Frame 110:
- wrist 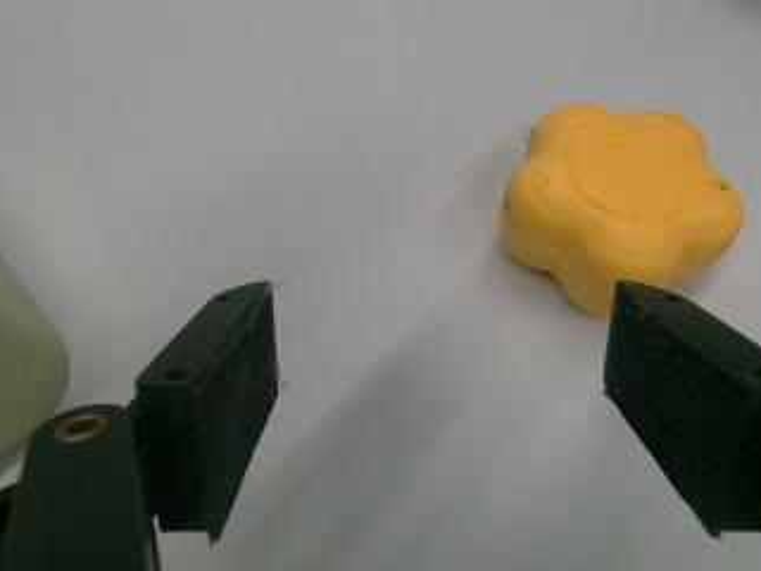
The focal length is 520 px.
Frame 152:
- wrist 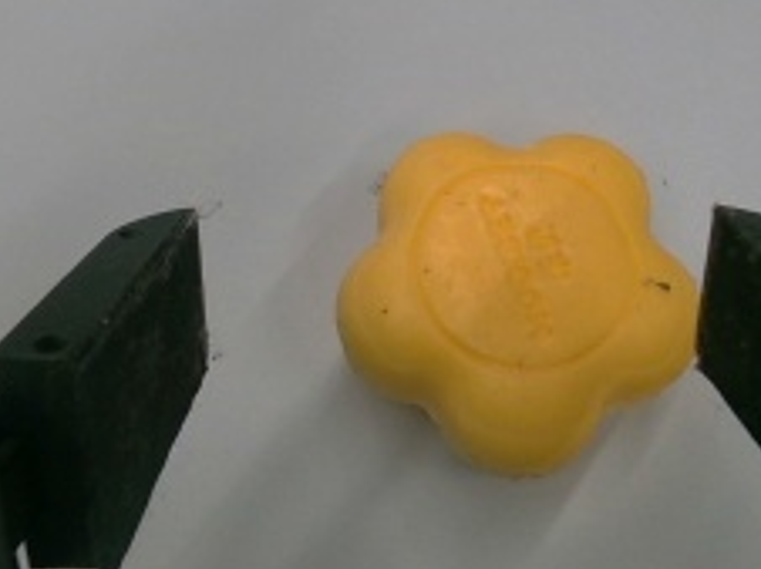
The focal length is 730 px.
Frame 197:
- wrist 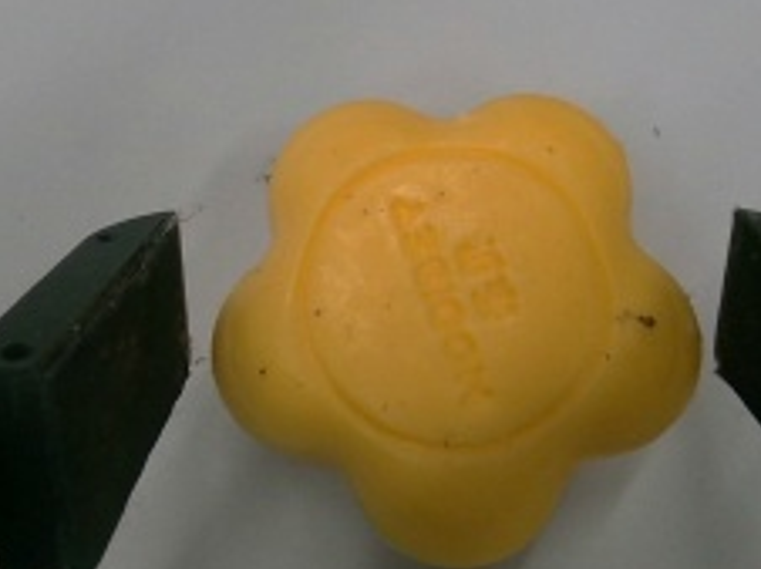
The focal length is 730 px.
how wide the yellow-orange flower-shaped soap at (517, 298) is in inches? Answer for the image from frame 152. 2.4 inches
